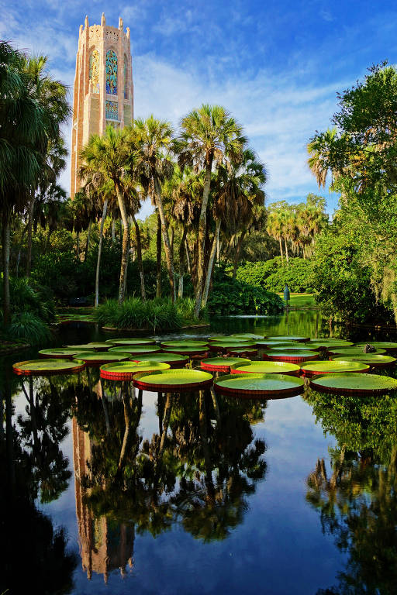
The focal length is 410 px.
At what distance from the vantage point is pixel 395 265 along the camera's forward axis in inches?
476

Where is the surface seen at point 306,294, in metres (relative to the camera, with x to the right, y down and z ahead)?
(12.71, -0.41, 48.19)

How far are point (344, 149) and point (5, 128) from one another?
1098cm

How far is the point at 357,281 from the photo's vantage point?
61.2 feet

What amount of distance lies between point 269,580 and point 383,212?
12656mm

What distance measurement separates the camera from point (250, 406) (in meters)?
6.70

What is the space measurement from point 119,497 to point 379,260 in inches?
472

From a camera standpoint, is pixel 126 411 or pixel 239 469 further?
pixel 126 411

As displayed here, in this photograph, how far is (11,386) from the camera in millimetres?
7812

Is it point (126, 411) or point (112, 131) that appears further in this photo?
point (112, 131)

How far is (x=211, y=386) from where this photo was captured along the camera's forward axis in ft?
25.3

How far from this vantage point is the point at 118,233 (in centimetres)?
5150

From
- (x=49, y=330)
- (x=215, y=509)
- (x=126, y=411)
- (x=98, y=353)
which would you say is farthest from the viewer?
(x=49, y=330)

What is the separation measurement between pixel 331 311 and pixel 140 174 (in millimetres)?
12840

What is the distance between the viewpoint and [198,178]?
2592 cm

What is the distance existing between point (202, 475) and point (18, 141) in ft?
41.2

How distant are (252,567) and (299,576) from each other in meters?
0.30

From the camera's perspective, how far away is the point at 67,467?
4277 mm

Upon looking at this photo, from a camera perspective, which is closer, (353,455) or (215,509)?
(215,509)

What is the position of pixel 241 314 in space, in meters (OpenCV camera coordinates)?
(3.65, 1.42, 34.81)

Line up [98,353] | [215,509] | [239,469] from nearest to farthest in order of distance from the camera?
[215,509] < [239,469] < [98,353]

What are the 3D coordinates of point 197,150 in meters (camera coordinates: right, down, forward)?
(-0.06, -7.90, 22.05)

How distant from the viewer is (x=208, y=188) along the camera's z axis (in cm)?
2259
